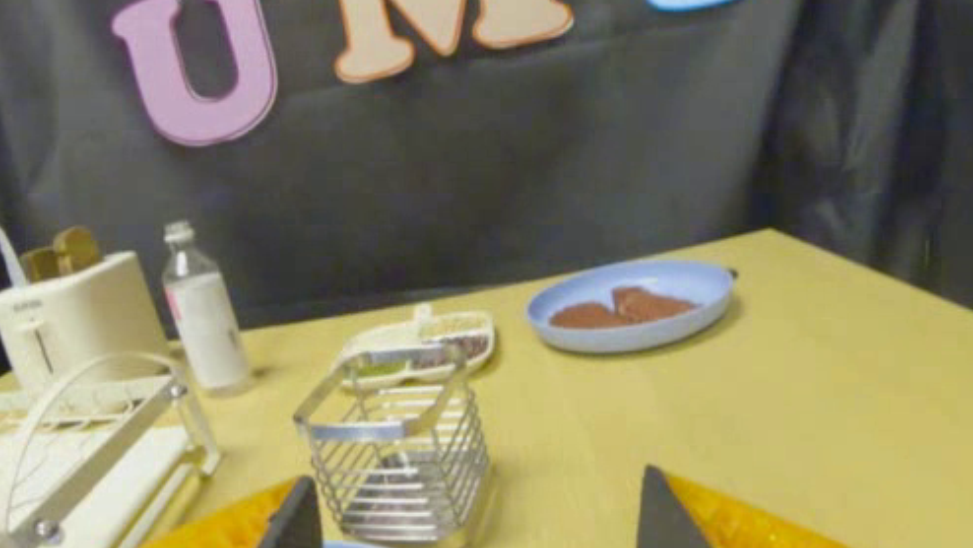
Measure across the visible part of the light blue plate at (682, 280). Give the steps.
True span ≈ 19.5 cm
Edge pixels: (530, 323), (732, 290)
Apparent span = sqrt((732 - 530)^2 + (323 - 290)^2) = 205 px
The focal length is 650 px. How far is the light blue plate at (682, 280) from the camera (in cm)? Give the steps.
Distance = focal length * true span / apparent span = 650 * 19.5 / 205 = 61.8 cm
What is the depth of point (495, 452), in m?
0.399
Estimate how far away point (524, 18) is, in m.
0.873
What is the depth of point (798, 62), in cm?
80.7
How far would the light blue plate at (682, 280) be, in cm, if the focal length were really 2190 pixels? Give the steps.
Distance = focal length * true span / apparent span = 2190 * 19.5 / 205 = 208.3 cm
